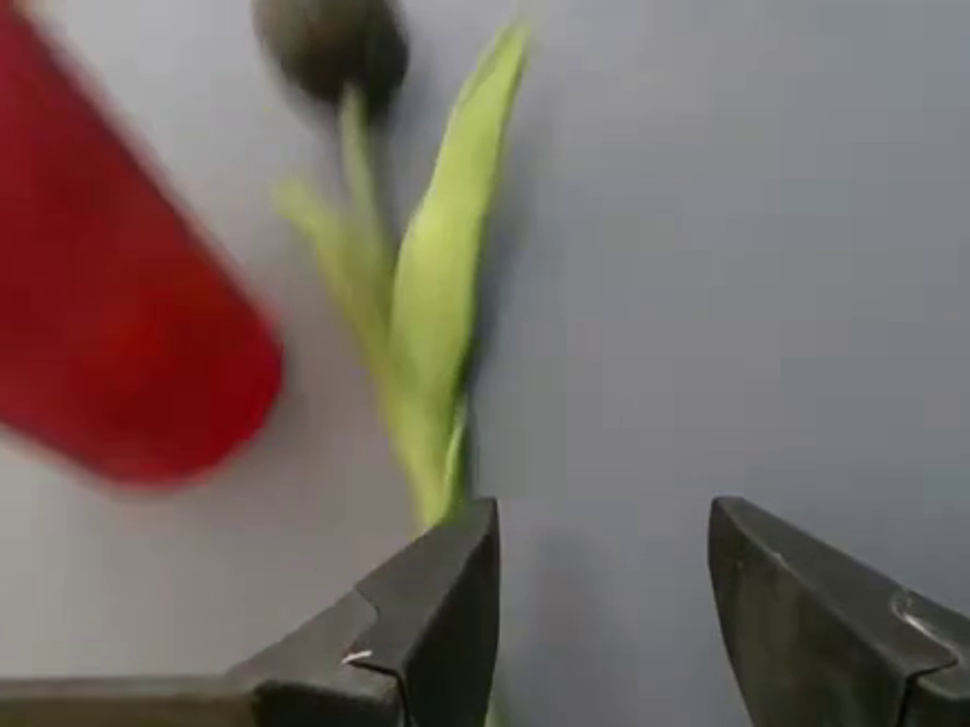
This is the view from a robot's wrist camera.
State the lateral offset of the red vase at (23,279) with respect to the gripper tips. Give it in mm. Left 76 millimeters.
